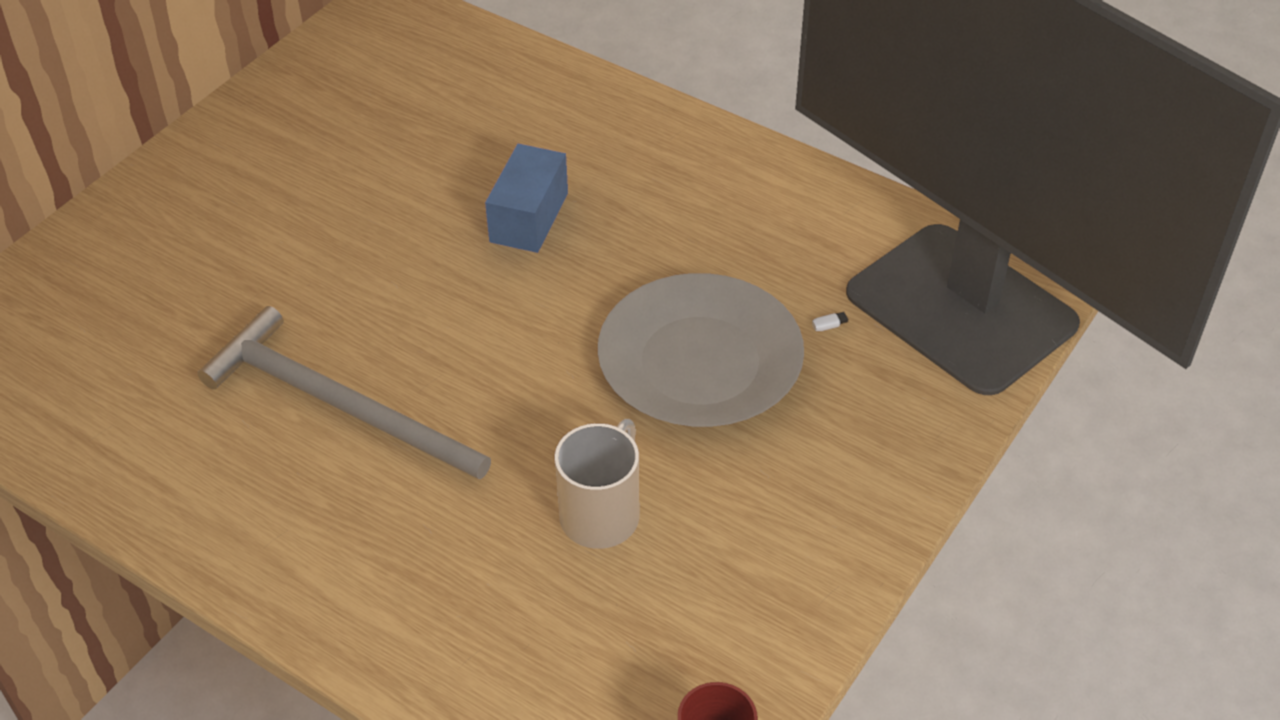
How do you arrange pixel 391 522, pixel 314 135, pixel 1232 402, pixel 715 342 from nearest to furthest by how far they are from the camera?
pixel 391 522, pixel 715 342, pixel 314 135, pixel 1232 402

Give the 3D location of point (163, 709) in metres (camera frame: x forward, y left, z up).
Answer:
(2.406, 0.708, -0.519)

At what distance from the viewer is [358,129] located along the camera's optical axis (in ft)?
6.594

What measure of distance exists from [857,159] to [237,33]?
4.885 ft

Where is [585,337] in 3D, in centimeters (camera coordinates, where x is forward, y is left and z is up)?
(177.6, 6.0, 2.5)

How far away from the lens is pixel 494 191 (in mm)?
1841

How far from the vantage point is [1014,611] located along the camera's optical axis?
2509 millimetres

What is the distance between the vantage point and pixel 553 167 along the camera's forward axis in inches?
73.50

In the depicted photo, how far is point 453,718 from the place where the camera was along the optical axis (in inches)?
57.75

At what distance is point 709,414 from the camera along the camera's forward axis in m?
1.686

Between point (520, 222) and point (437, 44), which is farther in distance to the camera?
point (437, 44)

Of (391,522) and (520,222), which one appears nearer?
(391,522)

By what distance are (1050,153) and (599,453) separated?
52.6 cm

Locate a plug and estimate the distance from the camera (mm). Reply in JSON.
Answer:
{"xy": [829, 321], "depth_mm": 1775}

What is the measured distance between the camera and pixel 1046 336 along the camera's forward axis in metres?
1.758

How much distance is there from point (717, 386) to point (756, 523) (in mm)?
179

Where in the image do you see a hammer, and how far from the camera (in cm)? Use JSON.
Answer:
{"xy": [333, 393], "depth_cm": 169.3}

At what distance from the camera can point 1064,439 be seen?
2735 mm

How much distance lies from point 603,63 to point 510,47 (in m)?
0.127
